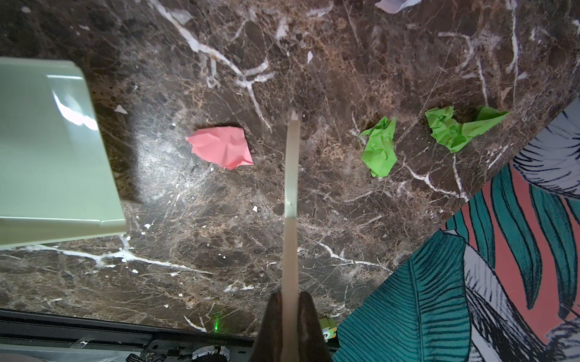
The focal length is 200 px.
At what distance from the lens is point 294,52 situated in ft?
0.583

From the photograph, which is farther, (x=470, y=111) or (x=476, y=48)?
(x=470, y=111)

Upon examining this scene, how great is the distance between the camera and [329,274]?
1.131 feet

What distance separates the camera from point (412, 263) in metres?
0.445

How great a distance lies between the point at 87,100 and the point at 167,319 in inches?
10.95

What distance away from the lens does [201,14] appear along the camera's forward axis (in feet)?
0.495

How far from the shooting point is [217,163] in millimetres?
206

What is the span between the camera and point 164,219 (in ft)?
0.722

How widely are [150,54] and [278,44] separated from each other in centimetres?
9.9

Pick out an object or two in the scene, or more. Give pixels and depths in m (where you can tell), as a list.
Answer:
- pale green dustpan (47, 150): 0.161 m
- pink paper scrap (221, 146): 0.198 m
- white scrap (393, 3)
- brush (291, 188)

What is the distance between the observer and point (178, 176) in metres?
0.202

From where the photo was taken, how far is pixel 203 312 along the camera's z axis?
30.7 cm

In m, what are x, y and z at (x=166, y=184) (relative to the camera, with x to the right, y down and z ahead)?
(-0.120, -0.004, 0.203)

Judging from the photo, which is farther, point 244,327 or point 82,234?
point 244,327

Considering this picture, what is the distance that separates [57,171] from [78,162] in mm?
18

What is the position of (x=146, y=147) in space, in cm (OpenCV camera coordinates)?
(-12.7, -3.4, 18.3)

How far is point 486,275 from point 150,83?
1.752ft

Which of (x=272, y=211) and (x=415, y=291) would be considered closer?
(x=272, y=211)
